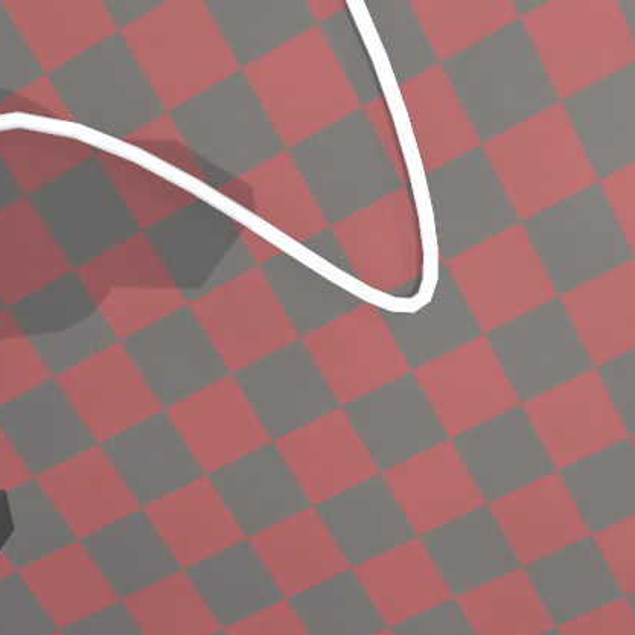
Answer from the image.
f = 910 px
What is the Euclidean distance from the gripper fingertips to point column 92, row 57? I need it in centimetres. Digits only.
23.6
